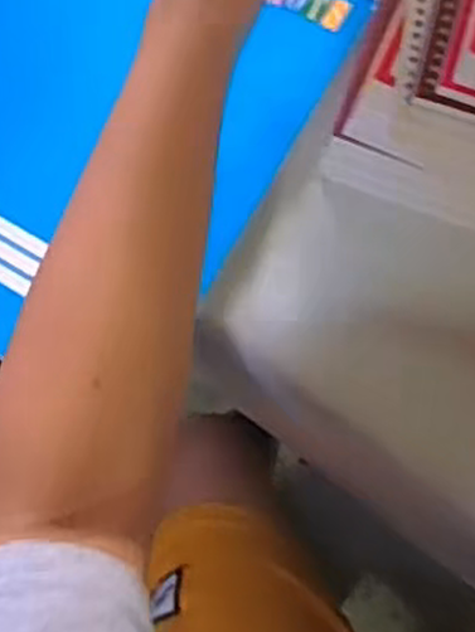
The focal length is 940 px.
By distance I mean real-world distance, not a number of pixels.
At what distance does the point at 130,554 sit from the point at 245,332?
128mm

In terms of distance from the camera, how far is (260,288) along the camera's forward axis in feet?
1.447

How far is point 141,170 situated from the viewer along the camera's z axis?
332mm

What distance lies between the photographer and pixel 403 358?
448 millimetres

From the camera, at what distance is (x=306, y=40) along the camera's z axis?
458 mm

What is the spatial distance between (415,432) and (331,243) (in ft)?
0.302

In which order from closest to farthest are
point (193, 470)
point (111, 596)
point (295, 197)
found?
point (111, 596)
point (295, 197)
point (193, 470)

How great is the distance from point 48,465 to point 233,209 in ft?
0.532

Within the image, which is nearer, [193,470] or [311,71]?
[311,71]

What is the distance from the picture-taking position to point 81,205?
33.5 cm

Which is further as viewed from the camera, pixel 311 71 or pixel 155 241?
pixel 311 71

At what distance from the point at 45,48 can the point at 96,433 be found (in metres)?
0.223

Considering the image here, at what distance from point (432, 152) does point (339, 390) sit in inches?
4.62

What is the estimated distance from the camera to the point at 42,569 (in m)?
0.303

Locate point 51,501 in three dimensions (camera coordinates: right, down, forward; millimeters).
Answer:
(-62, 60, 319)

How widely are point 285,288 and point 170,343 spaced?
0.118 m

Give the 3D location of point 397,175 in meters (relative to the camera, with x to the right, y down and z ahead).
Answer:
(0.074, -0.066, 0.438)

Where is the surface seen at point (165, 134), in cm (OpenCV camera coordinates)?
(-2.6, -6.5, 33.0)

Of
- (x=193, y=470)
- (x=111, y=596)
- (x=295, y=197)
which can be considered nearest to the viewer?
(x=111, y=596)

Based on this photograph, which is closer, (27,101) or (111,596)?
(111,596)

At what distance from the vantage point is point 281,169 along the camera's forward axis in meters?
0.440

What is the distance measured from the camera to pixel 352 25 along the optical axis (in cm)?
46.0

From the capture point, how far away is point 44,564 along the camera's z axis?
0.306 meters
